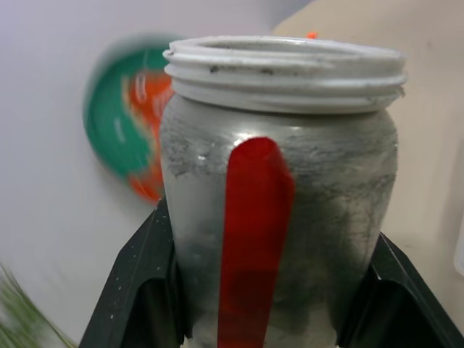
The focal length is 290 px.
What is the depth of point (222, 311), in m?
0.06
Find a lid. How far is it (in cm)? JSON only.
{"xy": [216, 69], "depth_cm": 5.3}
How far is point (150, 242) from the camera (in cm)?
6.5
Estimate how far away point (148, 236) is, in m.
0.07
